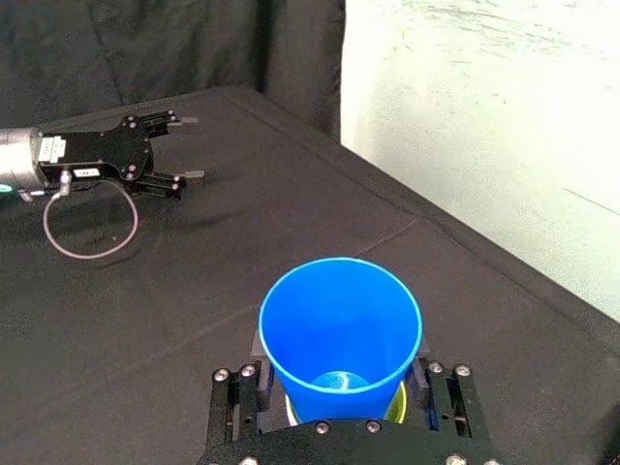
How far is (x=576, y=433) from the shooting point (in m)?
0.272

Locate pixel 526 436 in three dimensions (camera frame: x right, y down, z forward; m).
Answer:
(0.152, 0.142, 0.270)

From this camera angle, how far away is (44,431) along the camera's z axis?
276 mm

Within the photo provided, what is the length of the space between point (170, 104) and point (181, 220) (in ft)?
1.296

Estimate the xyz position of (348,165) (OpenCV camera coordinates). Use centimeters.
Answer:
(5.1, -10.9, 56.6)

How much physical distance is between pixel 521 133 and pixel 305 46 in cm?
46.5

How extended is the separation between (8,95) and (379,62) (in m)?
0.718

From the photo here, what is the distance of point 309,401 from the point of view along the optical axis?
14.9 centimetres

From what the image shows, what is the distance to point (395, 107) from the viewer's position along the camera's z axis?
33.89 inches

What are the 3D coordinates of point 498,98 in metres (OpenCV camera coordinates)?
(0.312, -0.238, 0.640)

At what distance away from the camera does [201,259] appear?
1.358 ft

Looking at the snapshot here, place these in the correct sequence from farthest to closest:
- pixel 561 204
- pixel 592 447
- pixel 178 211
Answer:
1. pixel 561 204
2. pixel 178 211
3. pixel 592 447

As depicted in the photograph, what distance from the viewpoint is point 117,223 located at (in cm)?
46.1

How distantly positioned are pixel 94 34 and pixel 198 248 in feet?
1.637

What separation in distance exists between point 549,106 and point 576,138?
0.063 m

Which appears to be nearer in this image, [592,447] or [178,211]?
[592,447]

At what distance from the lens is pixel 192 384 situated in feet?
0.997

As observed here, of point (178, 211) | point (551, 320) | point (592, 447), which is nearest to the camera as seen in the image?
point (592, 447)

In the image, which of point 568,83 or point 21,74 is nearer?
point 568,83

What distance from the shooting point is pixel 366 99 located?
36.95 inches

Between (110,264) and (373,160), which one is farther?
(373,160)

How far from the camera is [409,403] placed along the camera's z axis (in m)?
0.290

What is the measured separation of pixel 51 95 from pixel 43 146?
1.379ft
